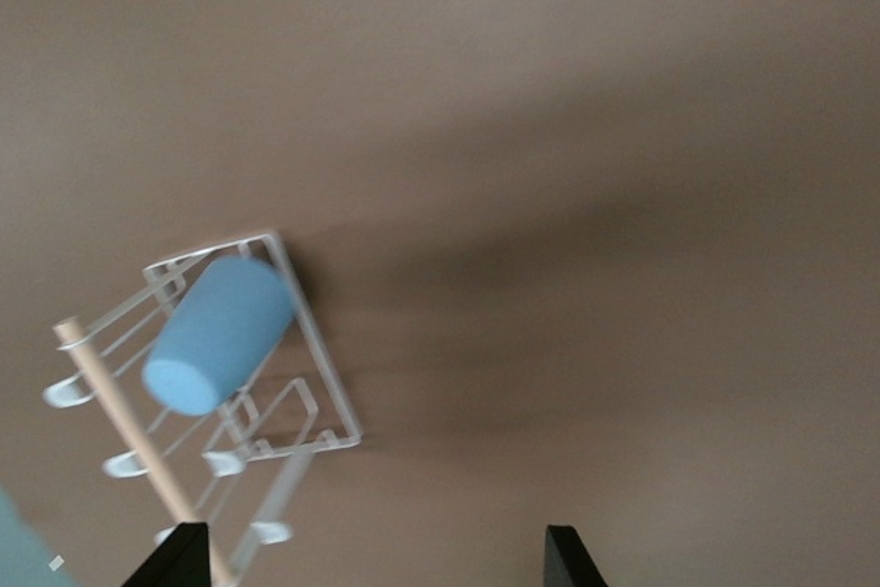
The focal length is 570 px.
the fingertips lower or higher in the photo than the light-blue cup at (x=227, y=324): lower
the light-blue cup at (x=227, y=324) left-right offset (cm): left by 12
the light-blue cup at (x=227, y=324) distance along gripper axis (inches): 9
